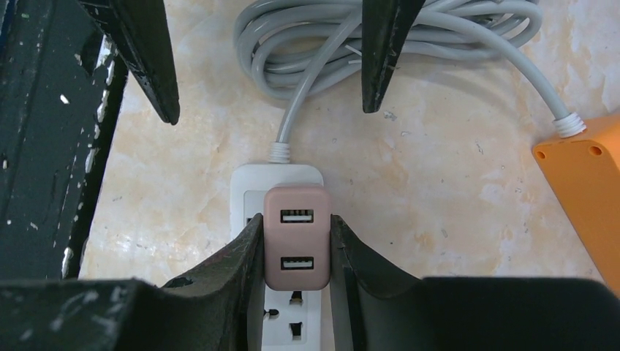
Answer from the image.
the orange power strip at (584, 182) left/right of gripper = right
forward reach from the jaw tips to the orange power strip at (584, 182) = 3.8 centimetres
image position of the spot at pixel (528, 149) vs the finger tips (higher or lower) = higher
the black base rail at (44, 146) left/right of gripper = left
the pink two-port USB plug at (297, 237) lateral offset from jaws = 0.1 centimetres left
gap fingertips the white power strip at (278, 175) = 2.8 centimetres
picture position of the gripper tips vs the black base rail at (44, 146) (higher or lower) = lower
